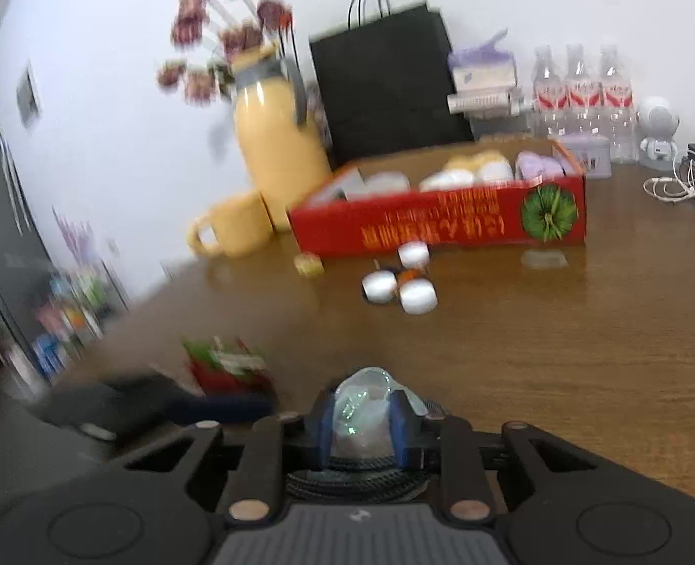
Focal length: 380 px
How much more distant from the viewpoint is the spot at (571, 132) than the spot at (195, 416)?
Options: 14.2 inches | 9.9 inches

14.2 inches

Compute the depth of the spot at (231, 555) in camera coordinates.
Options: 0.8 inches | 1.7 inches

1.7 inches

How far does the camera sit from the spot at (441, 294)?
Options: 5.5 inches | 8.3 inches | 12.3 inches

12.3 inches

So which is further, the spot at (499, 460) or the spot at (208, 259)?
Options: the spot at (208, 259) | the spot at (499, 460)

the spot at (208, 259)

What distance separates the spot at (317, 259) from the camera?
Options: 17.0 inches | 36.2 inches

17.0 inches

